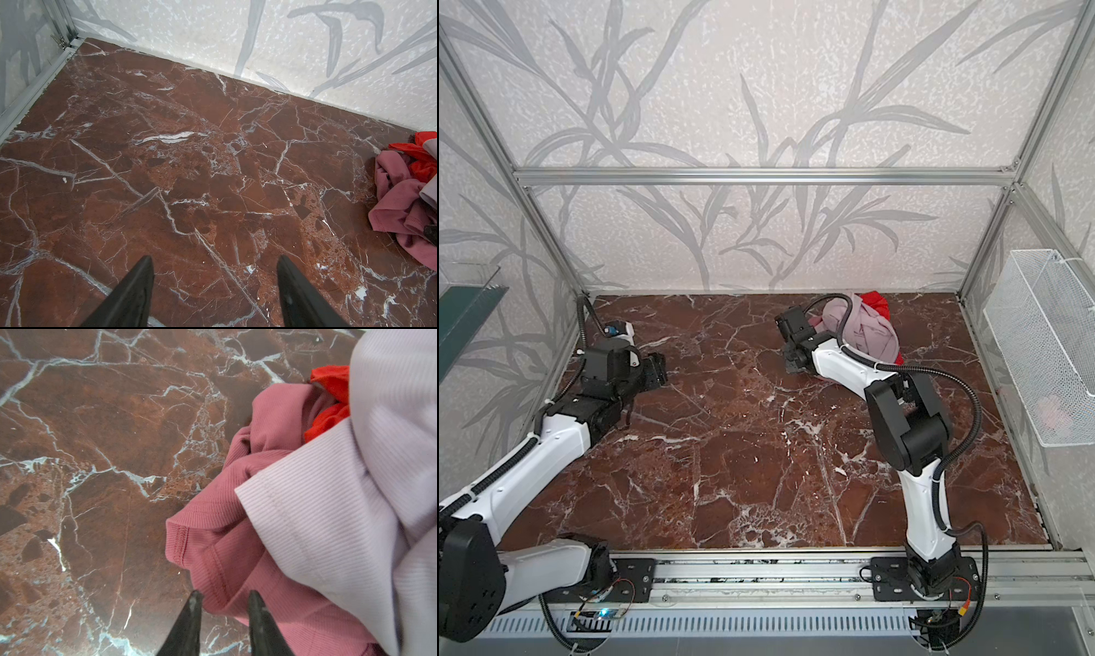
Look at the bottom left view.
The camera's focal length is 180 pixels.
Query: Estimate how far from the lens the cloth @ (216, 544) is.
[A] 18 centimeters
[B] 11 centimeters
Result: B
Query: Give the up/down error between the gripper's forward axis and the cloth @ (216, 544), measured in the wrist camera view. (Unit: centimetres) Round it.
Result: up by 1 centimeter
